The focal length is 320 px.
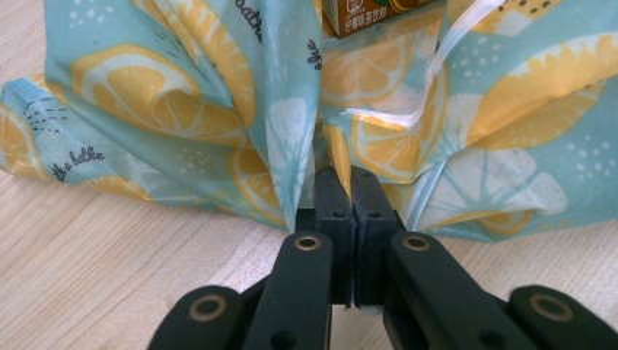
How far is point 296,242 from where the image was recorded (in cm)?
7.3

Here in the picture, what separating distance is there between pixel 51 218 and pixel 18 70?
9.4 cm

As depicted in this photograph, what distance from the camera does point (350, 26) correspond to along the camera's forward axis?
0.479 ft

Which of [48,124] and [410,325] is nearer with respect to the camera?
[410,325]

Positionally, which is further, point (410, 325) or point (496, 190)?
point (496, 190)

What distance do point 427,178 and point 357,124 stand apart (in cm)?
3.4

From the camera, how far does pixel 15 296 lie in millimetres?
132

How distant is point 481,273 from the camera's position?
0.11 m

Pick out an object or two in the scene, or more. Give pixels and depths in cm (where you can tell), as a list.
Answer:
- cloth [220,95]: 10.6 cm
- carton [372,10]

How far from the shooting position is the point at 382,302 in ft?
0.26

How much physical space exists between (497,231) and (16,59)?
0.842 feet

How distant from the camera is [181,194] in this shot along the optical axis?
0.413ft

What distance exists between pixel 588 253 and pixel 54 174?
211mm

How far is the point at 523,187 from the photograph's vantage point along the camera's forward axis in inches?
4.41

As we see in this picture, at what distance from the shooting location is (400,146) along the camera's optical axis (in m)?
0.11

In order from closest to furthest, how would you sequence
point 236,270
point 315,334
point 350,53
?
point 315,334
point 236,270
point 350,53

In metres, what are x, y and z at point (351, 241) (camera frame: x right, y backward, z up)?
(0.011, -0.081, -0.017)

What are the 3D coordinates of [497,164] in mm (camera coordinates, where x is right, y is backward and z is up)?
(69, -115, 4)
